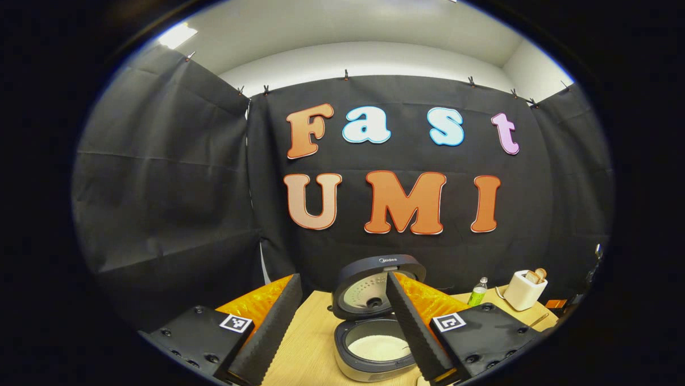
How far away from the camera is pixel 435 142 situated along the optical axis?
0.760 metres

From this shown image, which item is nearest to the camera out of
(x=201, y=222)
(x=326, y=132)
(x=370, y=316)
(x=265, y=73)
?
(x=370, y=316)

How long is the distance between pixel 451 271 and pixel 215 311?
0.972m

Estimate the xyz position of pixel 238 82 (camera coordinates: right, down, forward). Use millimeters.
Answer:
(-811, -992, 1005)

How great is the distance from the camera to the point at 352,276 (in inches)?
12.60

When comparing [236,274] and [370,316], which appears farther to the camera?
[236,274]

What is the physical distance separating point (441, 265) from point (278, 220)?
929 mm

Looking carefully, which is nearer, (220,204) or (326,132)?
(220,204)

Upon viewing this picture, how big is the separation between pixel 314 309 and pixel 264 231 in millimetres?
589

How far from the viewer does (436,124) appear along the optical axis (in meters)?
0.760

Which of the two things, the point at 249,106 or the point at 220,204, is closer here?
the point at 220,204

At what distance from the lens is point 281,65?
941mm

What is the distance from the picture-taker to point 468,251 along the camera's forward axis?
0.702 metres

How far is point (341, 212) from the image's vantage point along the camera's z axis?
86.0 centimetres

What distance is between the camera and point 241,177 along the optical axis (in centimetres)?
94.5

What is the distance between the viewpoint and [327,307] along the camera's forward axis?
695mm

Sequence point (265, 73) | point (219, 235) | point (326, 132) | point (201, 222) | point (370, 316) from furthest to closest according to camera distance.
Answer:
point (265, 73)
point (326, 132)
point (219, 235)
point (201, 222)
point (370, 316)

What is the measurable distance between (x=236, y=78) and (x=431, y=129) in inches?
58.54

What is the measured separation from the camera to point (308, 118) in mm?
917

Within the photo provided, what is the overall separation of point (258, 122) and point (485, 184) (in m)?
1.363

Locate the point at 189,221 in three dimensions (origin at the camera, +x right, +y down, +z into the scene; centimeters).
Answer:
(-61.7, 12.5, 53.4)

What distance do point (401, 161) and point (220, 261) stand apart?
3.265 feet

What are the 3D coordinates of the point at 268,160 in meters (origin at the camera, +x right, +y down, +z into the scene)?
(-0.442, -0.219, 1.003)
